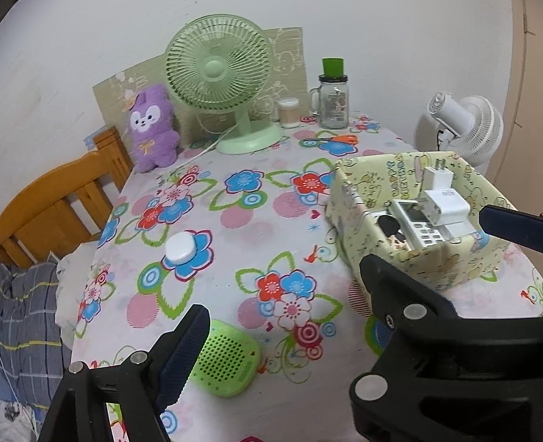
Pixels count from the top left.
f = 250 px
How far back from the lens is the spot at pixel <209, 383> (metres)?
0.194 metres
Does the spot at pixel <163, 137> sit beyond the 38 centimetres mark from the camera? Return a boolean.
True
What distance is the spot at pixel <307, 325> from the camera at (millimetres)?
233 millimetres
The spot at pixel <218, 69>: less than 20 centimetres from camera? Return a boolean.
False
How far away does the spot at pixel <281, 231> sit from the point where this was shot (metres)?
0.339 metres
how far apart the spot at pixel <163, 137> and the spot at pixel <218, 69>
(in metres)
0.246 metres
